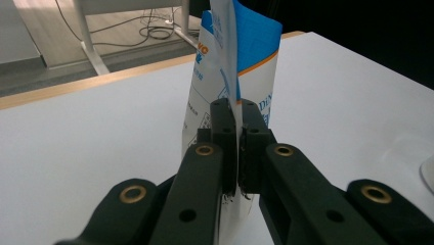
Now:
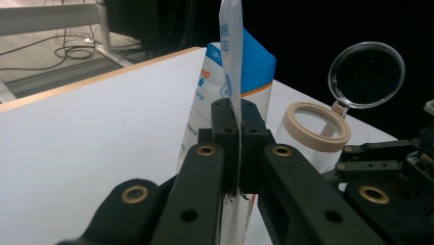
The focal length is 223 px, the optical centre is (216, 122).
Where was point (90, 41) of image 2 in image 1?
[170, 23]
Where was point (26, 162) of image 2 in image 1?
[159, 130]
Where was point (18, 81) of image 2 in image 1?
[110, 55]
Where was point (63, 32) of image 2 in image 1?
[149, 13]
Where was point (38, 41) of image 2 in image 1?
[127, 20]
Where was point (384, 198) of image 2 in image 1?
on the gripper
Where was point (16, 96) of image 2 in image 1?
[108, 68]
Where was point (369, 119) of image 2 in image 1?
out of view
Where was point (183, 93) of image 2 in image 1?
[301, 79]
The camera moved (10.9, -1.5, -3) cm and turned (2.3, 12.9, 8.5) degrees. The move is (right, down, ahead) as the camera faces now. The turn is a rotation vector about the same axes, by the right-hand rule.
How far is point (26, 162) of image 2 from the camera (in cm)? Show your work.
In image 1: (159, 130)
Lens distortion: small
Without the rotation = (159, 130) rotated by (-2.3, -12.9, -8.5) degrees = (104, 153)
Shift in x = 104 - 26 = 78 px
Pixels from centre = 104 - 216 = -112 px
Depth = (focal length · move right - pixels from centre · move ahead) / shift = (223 · 10.9 - (-112) · (-3)) / 78 = (2430.7 - 336) / 78 = 2094.7 / 78 = 26.9 cm
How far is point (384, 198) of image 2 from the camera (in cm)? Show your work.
In image 1: it moves with the camera, so can't triangulate
Depth by eye ≈ 5.9 cm
